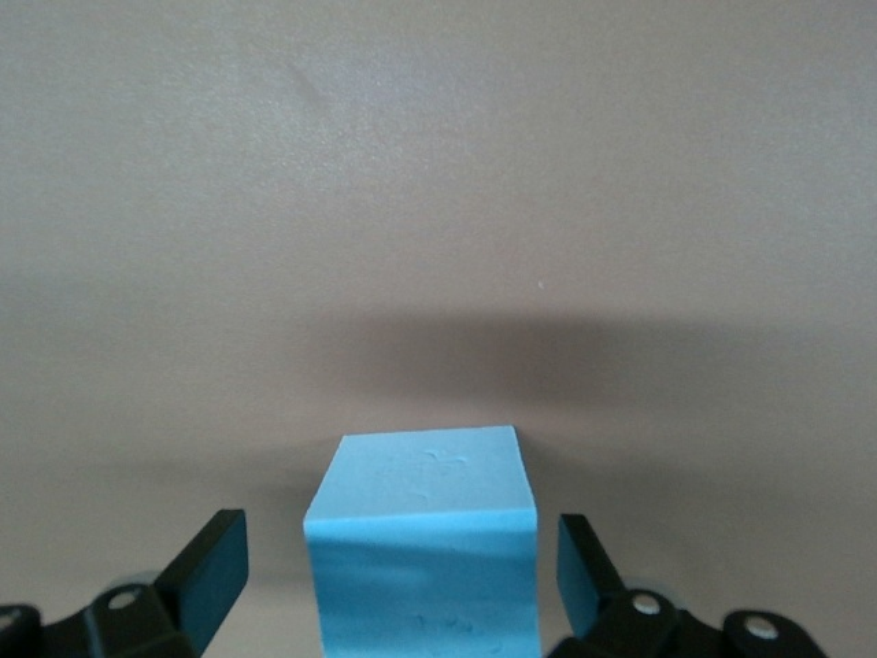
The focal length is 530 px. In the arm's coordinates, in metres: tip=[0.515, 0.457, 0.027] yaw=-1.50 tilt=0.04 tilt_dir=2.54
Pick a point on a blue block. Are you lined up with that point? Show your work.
Blue block: pixel (421, 517)
Spot straight below the gripper: (407, 524)
Offset right in the picture ≈ 0.006 m
Offset up in the picture ≈ 0.019 m
Picture right, in the arm's axes = (cos(yaw), sin(yaw)) = (cos(-1.50), sin(-1.50)) = (0.071, -0.997)
Picture up, in the arm's axes = (-sin(yaw), cos(yaw)) = (0.997, 0.071)
Move = offset right × picture right + offset up × picture up = 0.006 × (0.071, -0.997) + 0.019 × (0.997, 0.071) = (0.019, -0.005) m
Target = tip + move = (0.515, 0.457) + (0.019, -0.005) = (0.534, 0.452) m
Length of the move = √(0.019² + (-0.005)²) = 0.01965 m
Lined up (within 0.02 m)? 0.01965 < 0.02, so yes
